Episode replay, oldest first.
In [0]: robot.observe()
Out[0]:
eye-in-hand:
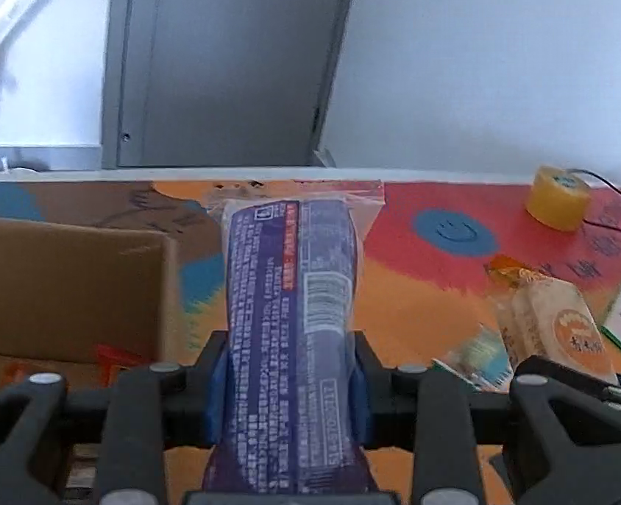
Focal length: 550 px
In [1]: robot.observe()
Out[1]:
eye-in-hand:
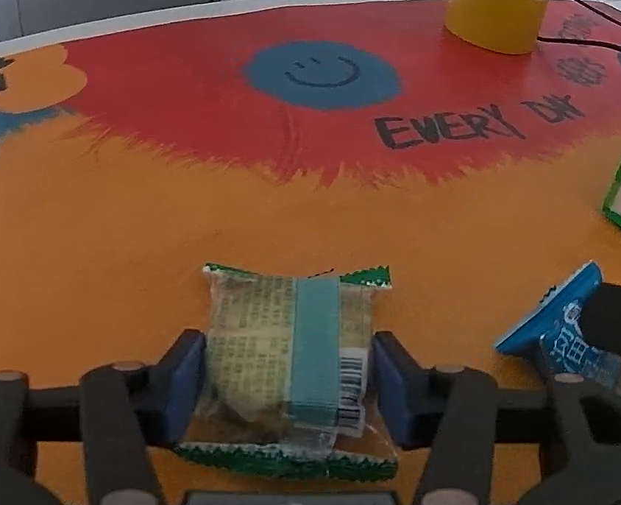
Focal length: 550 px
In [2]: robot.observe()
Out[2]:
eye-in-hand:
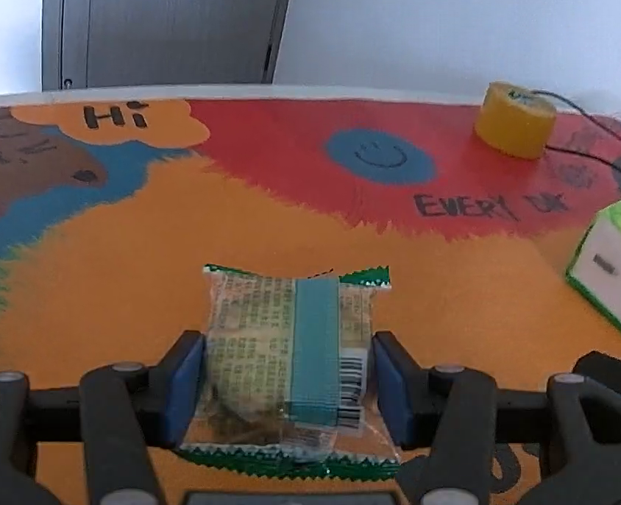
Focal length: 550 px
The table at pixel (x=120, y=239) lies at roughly 30.4 cm from the camera.
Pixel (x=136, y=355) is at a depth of 24.4 cm.
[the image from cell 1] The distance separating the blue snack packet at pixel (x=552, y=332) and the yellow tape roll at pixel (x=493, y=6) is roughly 29.2 cm.
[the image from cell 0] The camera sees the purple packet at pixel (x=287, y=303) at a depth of 14.1 cm.
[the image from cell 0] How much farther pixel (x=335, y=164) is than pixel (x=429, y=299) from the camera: 162.1 cm.
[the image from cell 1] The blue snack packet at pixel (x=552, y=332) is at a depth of 16.8 cm.
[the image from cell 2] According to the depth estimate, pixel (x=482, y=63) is 105.7 cm from the camera.
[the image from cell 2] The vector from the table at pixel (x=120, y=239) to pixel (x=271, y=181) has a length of 12.1 cm.
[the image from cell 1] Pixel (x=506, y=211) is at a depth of 24.1 cm.
